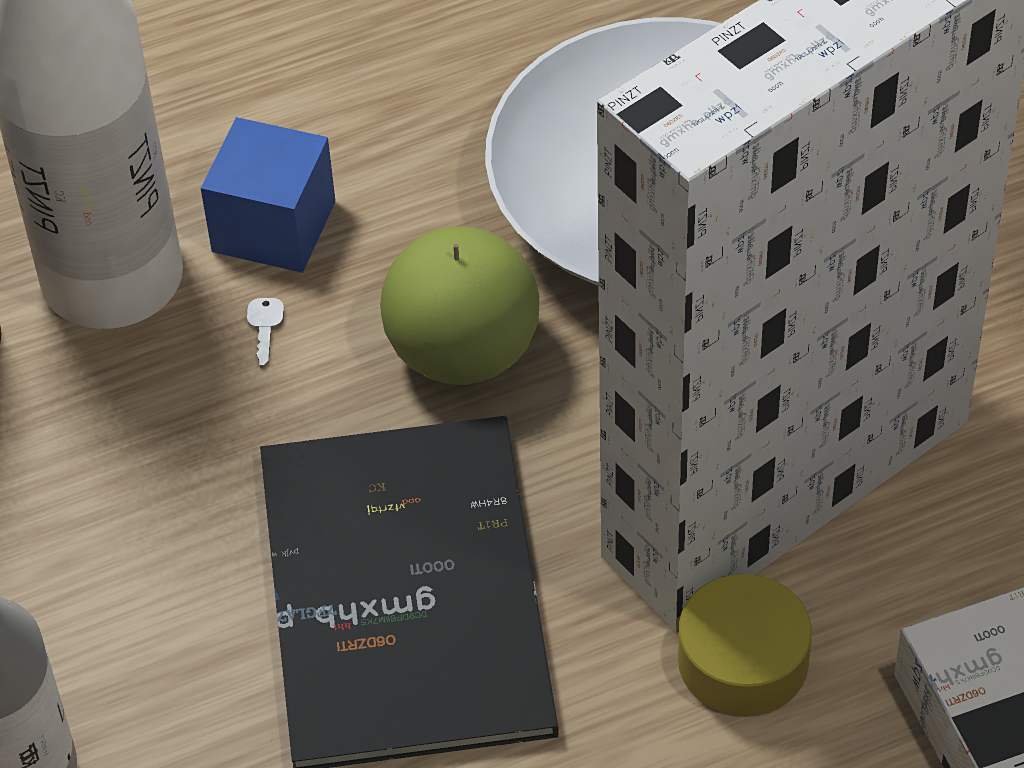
Question: What's the camera depth reading for the box near x=792, y=271? Answer in m.
Answer: 1.23 m

Question: Need depth of the cube near x=268, y=194 from the camera. Answer in m.
Answer: 1.50 m

Question: Next, the distance between the cylinder near x=744, y=644 and pixel x=502, y=139. Answer in m.
Answer: 0.33 m

